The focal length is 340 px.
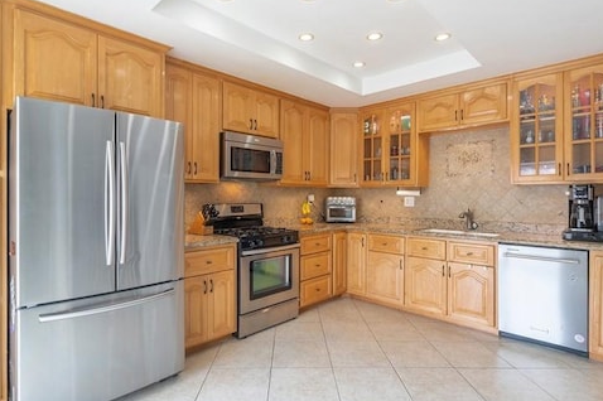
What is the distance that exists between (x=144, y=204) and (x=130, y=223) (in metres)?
0.14

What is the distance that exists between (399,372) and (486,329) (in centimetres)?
122

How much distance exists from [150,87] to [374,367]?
266 cm

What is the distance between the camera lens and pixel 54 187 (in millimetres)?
1799

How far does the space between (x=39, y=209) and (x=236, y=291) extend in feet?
5.52

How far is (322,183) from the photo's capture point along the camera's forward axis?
4406mm

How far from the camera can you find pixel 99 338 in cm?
195

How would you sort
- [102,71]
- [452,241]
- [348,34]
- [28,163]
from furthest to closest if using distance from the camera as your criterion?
[452,241], [348,34], [102,71], [28,163]

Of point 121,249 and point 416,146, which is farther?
point 416,146

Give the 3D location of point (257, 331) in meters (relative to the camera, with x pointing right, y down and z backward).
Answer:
(-0.41, 1.20, -3.18)

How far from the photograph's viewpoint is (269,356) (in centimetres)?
275

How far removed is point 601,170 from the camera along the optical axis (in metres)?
2.86

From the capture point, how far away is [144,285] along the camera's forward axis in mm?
2144

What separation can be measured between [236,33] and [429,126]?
2.35 m

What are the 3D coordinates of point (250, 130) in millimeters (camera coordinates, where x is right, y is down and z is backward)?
(-527, -720, -3506)

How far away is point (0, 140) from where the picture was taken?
1904 millimetres

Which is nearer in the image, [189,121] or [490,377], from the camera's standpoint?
[490,377]

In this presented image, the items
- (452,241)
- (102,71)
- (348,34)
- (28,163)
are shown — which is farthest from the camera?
(452,241)

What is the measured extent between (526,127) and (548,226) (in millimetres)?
986

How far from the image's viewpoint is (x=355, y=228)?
4.21 metres

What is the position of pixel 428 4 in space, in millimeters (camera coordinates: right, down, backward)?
(772, -1199, -2099)

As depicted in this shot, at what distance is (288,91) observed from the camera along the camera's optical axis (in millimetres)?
3783
